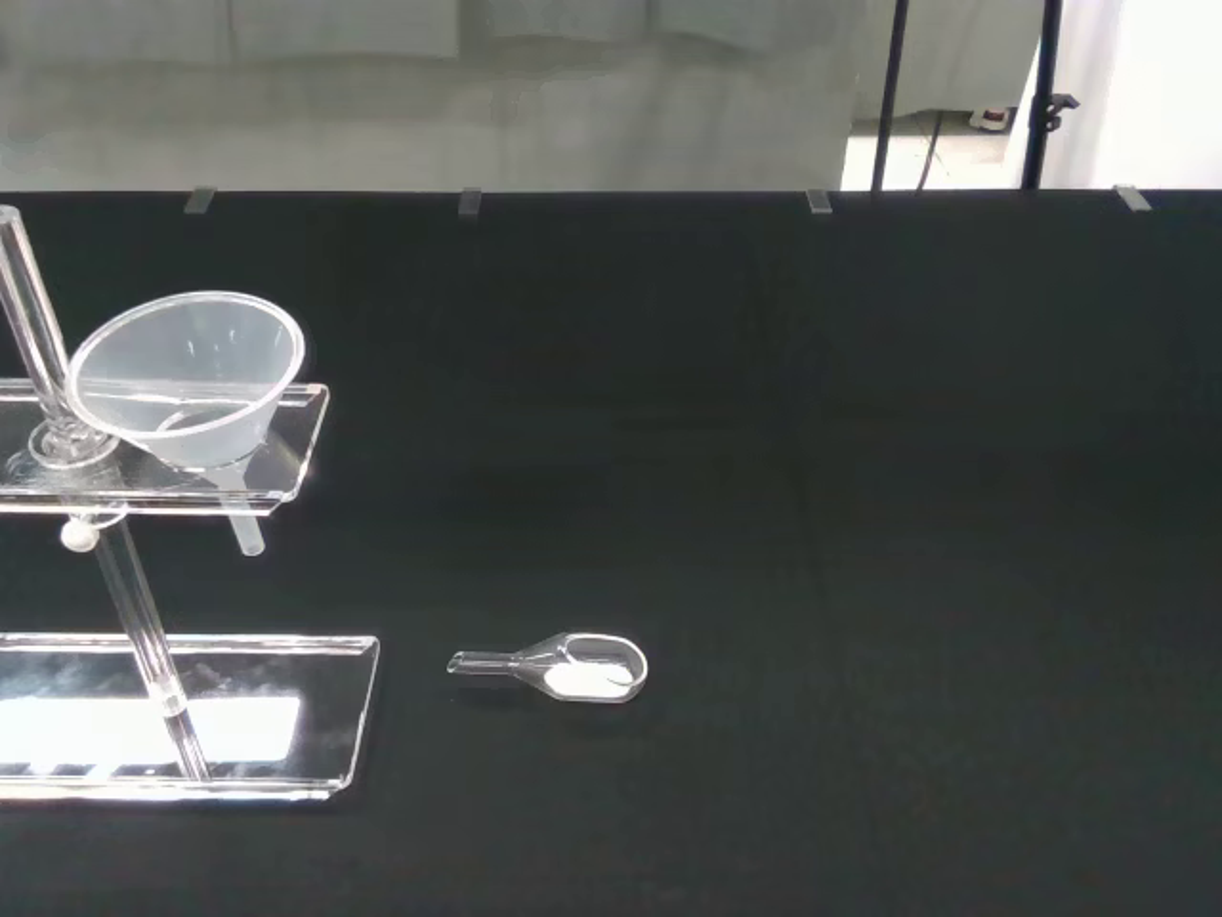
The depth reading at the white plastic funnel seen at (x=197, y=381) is 0.488 m.
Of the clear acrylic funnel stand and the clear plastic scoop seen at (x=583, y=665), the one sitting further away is the clear plastic scoop.
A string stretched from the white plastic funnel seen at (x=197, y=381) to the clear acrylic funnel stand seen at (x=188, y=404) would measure 0.010 m.
